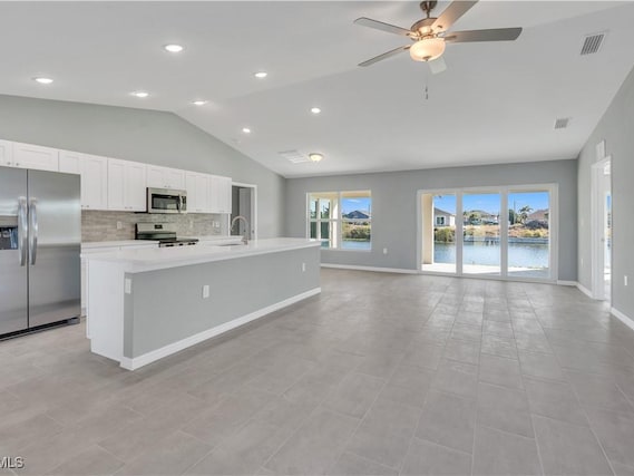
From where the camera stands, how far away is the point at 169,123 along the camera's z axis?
600cm

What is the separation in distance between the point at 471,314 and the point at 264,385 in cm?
313

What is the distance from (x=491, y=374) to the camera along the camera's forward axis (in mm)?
2771

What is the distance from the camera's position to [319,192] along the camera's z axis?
9369 millimetres

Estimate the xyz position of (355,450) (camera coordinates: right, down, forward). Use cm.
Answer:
(20, 110, 181)

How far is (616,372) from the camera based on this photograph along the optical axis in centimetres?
283

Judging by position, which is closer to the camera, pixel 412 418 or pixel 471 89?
pixel 412 418

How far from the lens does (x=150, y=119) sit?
5673 millimetres

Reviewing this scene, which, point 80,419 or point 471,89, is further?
point 471,89

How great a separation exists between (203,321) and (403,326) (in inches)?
87.0

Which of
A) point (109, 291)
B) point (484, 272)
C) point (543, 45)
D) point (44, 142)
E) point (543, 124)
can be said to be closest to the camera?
point (109, 291)

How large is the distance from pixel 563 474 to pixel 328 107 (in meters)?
4.89

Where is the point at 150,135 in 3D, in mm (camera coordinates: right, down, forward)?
(-2764, -1706, 5685)

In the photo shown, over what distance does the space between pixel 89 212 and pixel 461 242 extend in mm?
7096

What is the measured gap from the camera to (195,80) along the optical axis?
13.1 ft

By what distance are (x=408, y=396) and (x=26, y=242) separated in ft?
12.9

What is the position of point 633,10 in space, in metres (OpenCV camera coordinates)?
(2.63, -1.89, 3.01)

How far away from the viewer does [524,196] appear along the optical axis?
7308 mm

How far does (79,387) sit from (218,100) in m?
4.27

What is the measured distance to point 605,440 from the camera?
1943 mm

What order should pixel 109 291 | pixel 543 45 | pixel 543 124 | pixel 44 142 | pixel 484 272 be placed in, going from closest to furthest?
pixel 109 291
pixel 543 45
pixel 44 142
pixel 543 124
pixel 484 272

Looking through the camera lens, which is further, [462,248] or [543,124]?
[462,248]

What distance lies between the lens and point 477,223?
7.67m
